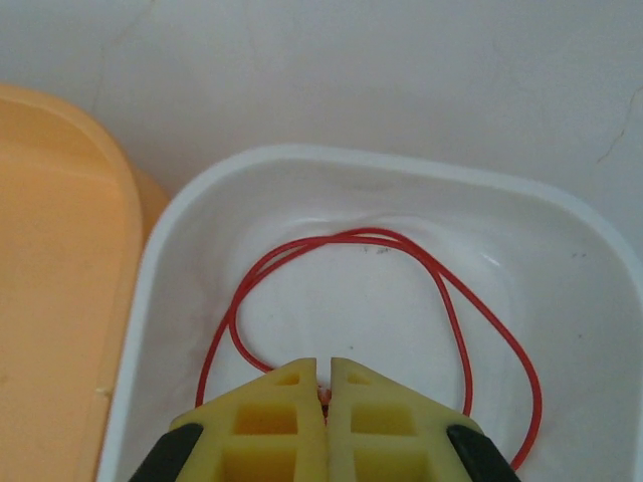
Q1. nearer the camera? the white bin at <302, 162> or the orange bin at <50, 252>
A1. The white bin, by the look of it.

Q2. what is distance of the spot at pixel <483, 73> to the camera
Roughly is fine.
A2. That's 19 cm.

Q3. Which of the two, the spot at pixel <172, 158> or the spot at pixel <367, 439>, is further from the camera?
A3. That would be the spot at pixel <172, 158>.

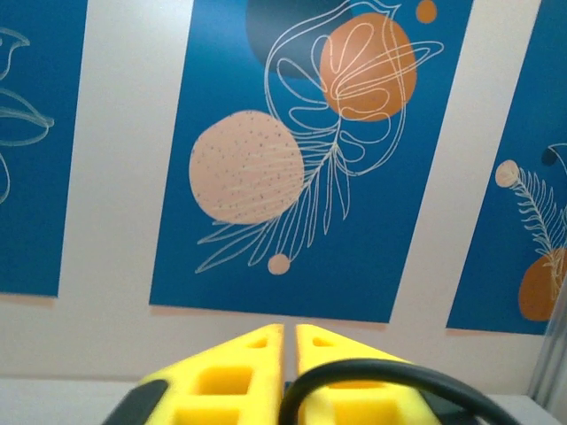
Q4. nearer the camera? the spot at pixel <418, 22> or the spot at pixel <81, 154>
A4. The spot at pixel <81, 154>, by the look of it.

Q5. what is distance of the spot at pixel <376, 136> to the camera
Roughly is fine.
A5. That's 55 cm.

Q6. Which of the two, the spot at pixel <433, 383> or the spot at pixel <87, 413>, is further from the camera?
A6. That would be the spot at pixel <87, 413>.

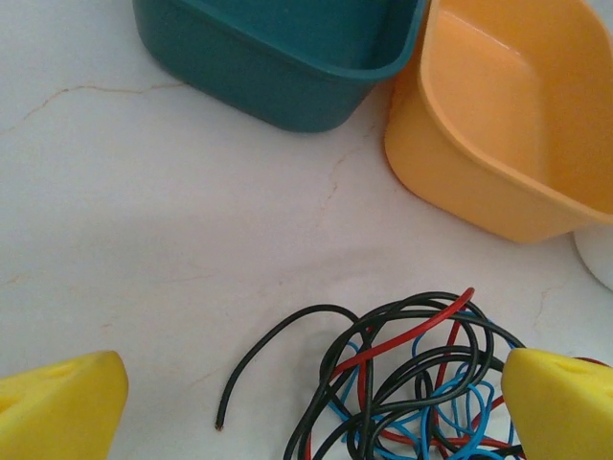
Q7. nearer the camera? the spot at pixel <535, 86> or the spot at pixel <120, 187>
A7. The spot at pixel <120, 187>, by the look of it.

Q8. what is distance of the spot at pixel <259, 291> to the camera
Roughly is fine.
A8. That's 19 cm.

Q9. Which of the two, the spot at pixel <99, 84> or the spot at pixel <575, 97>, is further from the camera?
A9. That would be the spot at pixel <575, 97>.

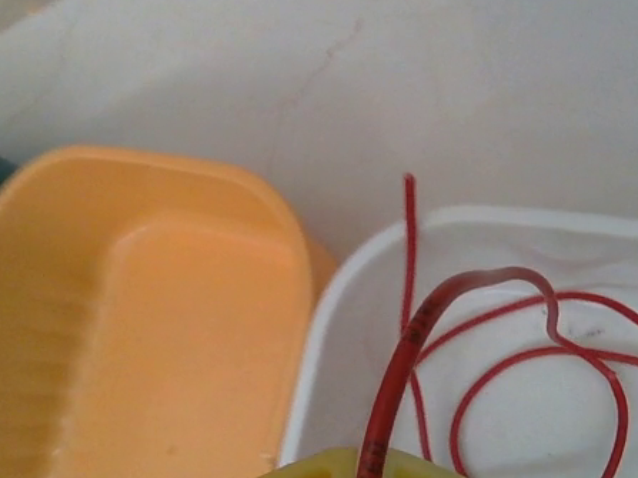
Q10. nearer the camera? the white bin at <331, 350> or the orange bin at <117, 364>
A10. The white bin, by the look of it.

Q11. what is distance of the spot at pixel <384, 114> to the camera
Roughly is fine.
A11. That's 25 cm.

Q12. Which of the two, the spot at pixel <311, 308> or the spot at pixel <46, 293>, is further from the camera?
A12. That would be the spot at pixel <46, 293>.

